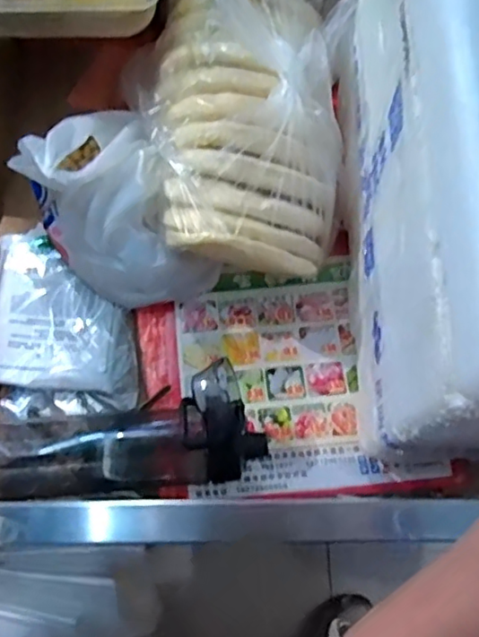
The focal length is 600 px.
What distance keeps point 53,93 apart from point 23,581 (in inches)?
22.73

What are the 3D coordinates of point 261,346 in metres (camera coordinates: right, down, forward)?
(0.023, 0.029, 0.637)

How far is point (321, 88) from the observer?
0.547 metres

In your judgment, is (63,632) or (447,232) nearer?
(447,232)

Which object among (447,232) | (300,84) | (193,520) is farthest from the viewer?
(300,84)

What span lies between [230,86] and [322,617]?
1041 millimetres

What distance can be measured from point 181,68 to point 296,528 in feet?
1.400

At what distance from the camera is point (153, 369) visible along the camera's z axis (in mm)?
629

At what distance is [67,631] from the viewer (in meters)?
0.503

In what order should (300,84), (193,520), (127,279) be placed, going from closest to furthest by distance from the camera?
(193,520), (300,84), (127,279)

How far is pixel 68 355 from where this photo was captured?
0.619 metres

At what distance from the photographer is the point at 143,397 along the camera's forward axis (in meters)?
0.619

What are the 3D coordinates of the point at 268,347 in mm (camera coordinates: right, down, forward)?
(30, 30, 637)

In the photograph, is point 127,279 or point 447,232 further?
point 127,279

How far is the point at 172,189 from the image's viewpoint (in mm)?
571

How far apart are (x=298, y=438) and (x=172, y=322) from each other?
181 millimetres

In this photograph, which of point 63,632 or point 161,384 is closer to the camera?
point 63,632

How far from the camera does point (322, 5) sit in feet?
2.243

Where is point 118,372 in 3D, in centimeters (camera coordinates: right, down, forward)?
(-12.7, 5.6, 62.3)

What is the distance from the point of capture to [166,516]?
0.466 meters

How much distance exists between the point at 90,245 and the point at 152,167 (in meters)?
0.102

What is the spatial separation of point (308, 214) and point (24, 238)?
323 mm

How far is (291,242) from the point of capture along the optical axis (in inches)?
21.86
